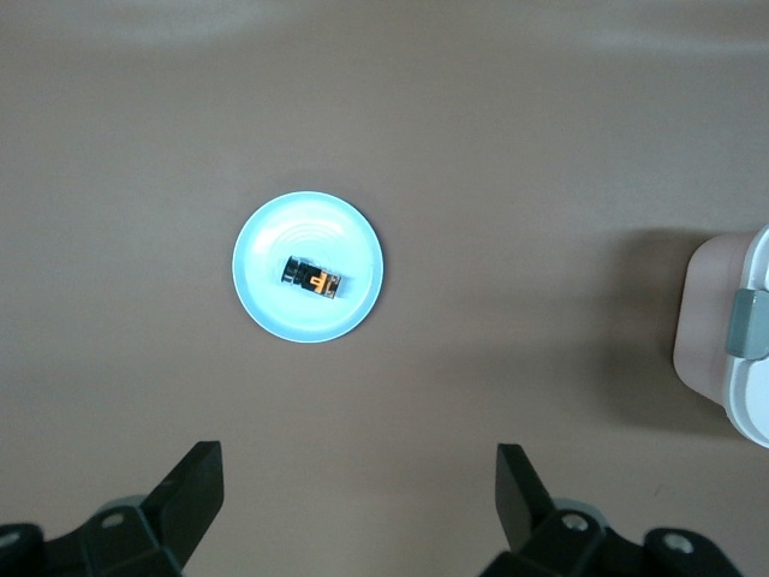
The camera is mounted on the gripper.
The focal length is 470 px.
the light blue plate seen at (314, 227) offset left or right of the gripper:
left: 8.2 centimetres
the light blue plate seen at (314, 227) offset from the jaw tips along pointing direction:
42.4 centimetres
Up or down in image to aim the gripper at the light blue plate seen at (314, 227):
up
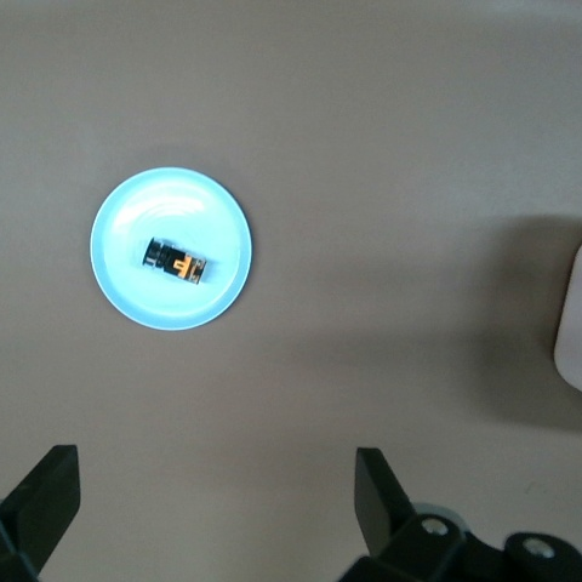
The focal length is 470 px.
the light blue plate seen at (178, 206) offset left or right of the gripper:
left: 6.8 centimetres
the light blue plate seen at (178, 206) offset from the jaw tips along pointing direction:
39.1 centimetres
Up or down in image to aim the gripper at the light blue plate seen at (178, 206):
up
